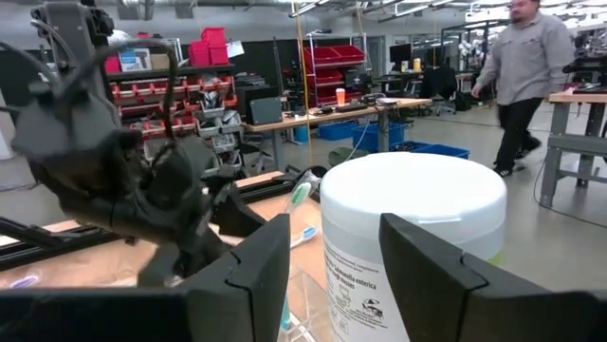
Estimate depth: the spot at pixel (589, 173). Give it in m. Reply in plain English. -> The z-distance from the camera to the spot at pixel (589, 173) is 2.341 metres.
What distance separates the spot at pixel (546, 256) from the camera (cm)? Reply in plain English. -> The distance between the lens and the spot at pixel (546, 256) is 175.8 centimetres.
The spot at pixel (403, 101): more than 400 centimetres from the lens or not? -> No.
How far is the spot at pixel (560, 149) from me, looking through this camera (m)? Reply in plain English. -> Relative to the camera, the spot at pixel (560, 149) sits at a depth of 2.155 metres.
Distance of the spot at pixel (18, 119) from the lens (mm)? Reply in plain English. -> The spot at pixel (18, 119) is at a depth of 224 millimetres.
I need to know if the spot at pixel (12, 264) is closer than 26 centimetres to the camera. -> No.
